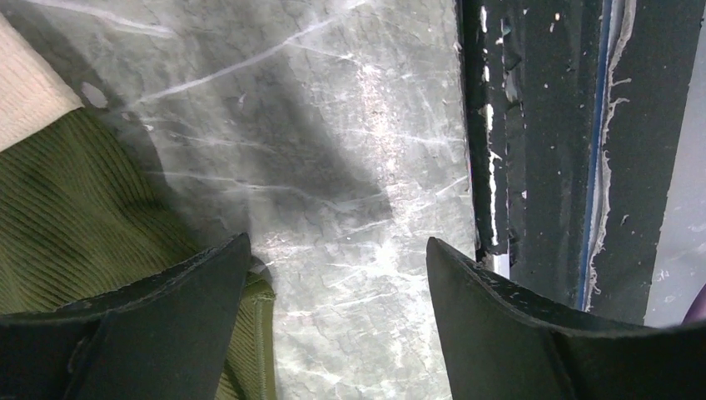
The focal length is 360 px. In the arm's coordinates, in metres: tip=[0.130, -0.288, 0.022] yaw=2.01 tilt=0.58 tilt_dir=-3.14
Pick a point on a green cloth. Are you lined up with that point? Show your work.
Green cloth: pixel (91, 233)
Going straight down, the gripper lands at: (329, 229)
Gap right in the picture: about -0.088 m
Gap up in the picture: about 0.013 m
Picture right, in the arm's axes = (cos(yaw), sin(yaw)) = (cos(2.01), sin(2.01)) = (-0.425, 0.905)
Picture up, in the arm's axes = (-sin(yaw), cos(yaw)) = (-0.905, -0.425)
Move = gap right * picture right + gap up * picture up = -0.088 * (-0.425, 0.905) + 0.013 * (-0.905, -0.425) = (0.026, -0.085) m
Goal = tip + move = (0.130, -0.288) + (0.026, -0.085) = (0.156, -0.373) m
Distance to move = sqrt(0.026^2 + (-0.085)^2) = 0.089 m
Lined up (within 0.02 m)? 0.089 >= 0.02, so no
